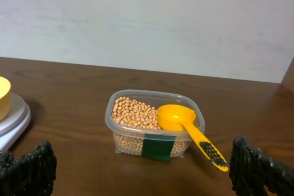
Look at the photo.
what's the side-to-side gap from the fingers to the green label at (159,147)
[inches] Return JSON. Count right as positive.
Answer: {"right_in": 1.2}
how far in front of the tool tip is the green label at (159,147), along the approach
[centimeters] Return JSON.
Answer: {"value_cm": 14.7}
